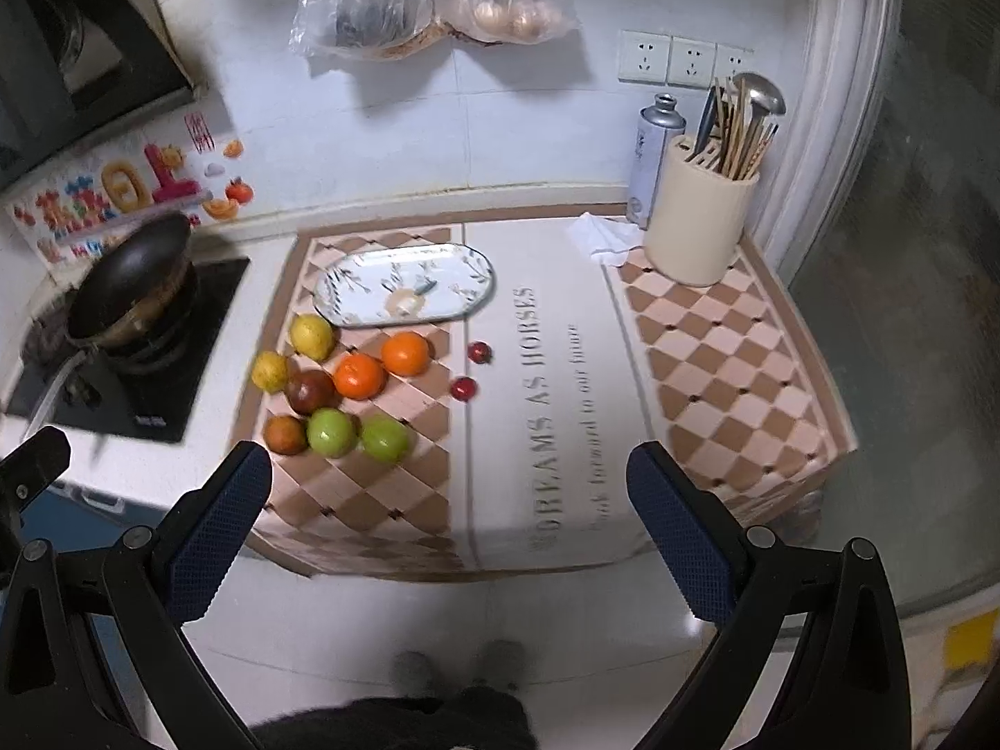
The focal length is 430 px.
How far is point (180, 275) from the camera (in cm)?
58.4
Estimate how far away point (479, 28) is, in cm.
44.7
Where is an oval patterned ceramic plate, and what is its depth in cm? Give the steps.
Position in the image: (405, 285)
Edges: (314, 294), (493, 277)
Size in the image = sqrt((493 - 314)^2 + (294 - 277)^2) = 180 px
Real size: about 27.9 cm
Depth = focal length * real size / size in the image = 430 * 27.9 / 180 = 66.7 cm
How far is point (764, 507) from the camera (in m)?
0.48
